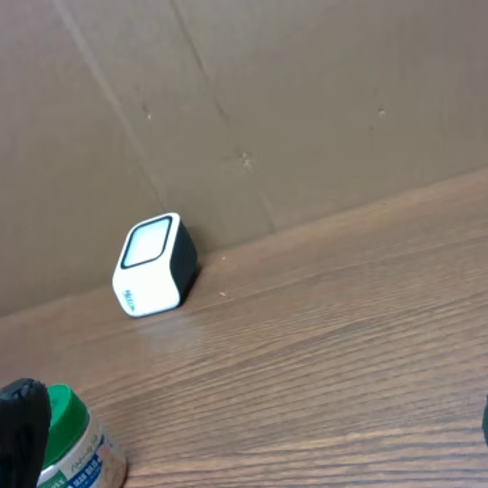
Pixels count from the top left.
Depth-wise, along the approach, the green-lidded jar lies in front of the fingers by 145 millimetres.
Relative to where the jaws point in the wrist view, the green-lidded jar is 200 millimetres down.
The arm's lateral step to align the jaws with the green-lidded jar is 139 millimetres to the left.
